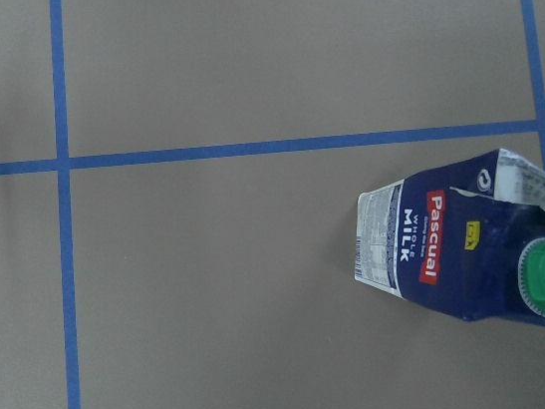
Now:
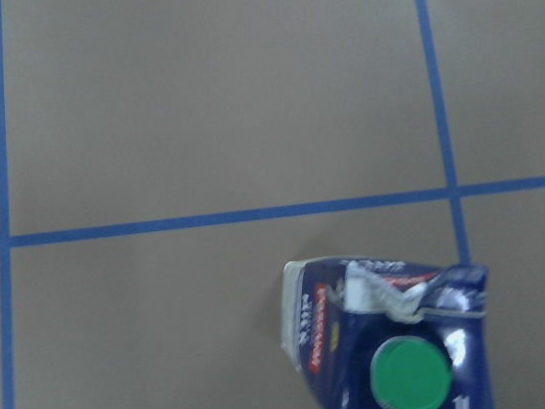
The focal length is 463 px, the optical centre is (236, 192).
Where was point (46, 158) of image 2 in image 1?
[106, 77]
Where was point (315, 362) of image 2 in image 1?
[430, 273]
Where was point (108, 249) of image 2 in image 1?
[171, 175]
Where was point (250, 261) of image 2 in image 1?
[321, 192]
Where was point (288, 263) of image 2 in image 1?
[362, 194]
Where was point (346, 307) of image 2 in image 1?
[498, 197]
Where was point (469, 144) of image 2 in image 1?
out of view
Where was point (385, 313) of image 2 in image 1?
[539, 206]
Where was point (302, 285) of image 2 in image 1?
[400, 201]
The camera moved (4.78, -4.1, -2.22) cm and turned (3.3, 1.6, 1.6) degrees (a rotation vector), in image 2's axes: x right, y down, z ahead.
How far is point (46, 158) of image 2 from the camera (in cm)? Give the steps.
In image 1: (106, 77)
Lens distortion: small
Without the rotation = (106, 77) rotated by (-3.3, -1.6, -1.6) degrees = (91, 108)
Disparity in y = 108 - 158 = -50 px
Pixels from centre = 108 - 192 = -84 px
Depth = (focal length * move down - pixels from centre * move ahead) / disparity = (463 * (-4.1) - (-84) * (-2.22)) / (-50) = (-1898.3 - 186.48) / (-50) = -2084.78 / (-50) = 41.7 cm
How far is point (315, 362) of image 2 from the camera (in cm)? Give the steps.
In image 1: (430, 273)
Lens distortion: small
Without the rotation = (430, 273) rotated by (-3.3, -1.6, -1.6) degrees = (420, 294)
Disparity in x = 420 - 315 = 105 px
Pixels from centre = 420 - 236 = 184 px
Depth = (focal length * move right - pixels from centre * move ahead) / disparity = (463 * 4.78 - 184 * (-2.22)) / 105 = (2213.14 - (-408.48)) / 105 = 2621.62 / 105 = 25.0 cm
